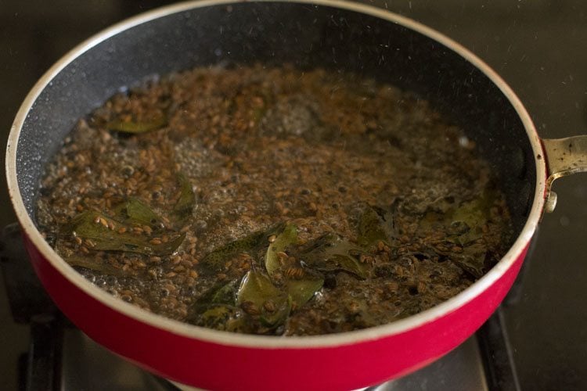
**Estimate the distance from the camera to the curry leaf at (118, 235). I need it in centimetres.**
about 41.9 centimetres

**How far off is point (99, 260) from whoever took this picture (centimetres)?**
about 41.1 centimetres

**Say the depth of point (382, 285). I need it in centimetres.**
about 40.4 centimetres

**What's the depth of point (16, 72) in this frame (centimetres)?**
about 52.6 centimetres

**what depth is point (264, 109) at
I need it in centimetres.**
about 48.6 centimetres

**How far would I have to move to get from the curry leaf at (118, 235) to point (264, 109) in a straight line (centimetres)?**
about 10.1 centimetres

